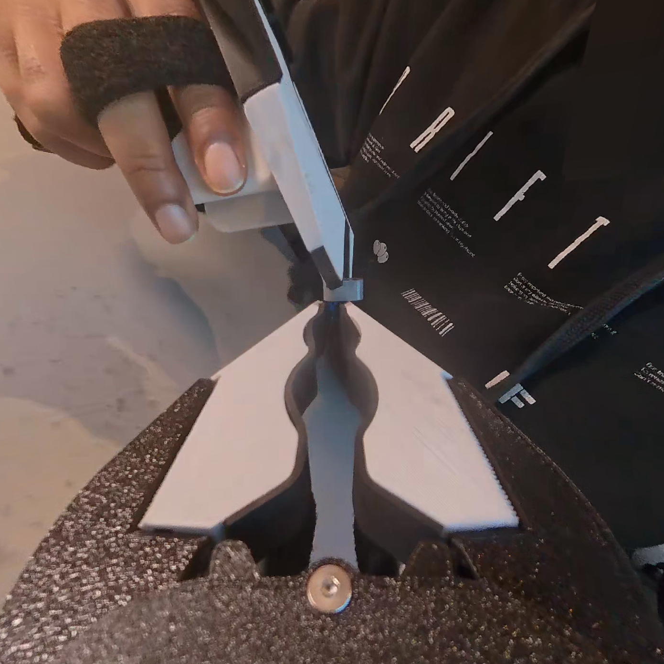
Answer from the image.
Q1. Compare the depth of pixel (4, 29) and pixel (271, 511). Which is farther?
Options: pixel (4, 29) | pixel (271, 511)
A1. pixel (4, 29)

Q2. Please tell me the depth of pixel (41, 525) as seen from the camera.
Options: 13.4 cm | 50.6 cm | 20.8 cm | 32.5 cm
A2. 13.4 cm

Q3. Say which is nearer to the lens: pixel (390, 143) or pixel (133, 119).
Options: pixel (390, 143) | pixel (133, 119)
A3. pixel (133, 119)

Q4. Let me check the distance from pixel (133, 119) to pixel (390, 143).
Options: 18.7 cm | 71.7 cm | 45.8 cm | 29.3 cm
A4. 18.7 cm

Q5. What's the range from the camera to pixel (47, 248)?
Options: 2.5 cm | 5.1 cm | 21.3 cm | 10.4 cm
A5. 21.3 cm

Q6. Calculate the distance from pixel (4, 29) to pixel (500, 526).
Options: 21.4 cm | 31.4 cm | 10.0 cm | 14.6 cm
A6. 21.4 cm

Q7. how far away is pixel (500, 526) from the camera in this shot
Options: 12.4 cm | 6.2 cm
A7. 6.2 cm

